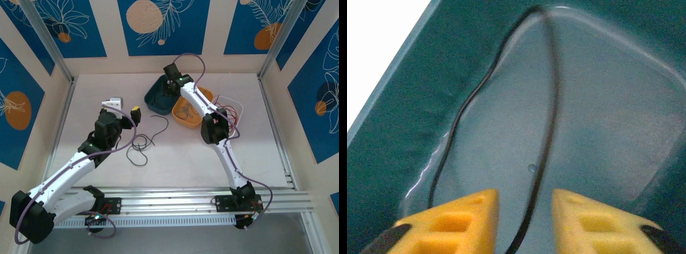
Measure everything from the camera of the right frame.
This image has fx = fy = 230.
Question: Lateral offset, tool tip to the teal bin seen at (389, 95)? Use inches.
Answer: Just about 2.8 inches to the left.

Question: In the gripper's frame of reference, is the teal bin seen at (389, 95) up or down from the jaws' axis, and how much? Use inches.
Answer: Estimate: 1.2 inches up.

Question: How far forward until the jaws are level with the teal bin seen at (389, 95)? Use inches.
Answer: 1.7 inches ahead.

